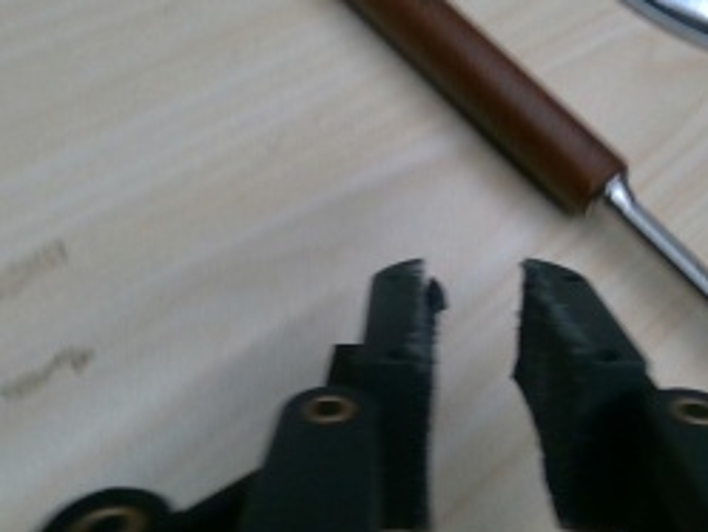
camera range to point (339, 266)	6 inches
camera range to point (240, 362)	6 inches
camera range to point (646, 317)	6 inches
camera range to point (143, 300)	6 inches
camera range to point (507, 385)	5 inches
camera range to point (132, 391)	5 inches
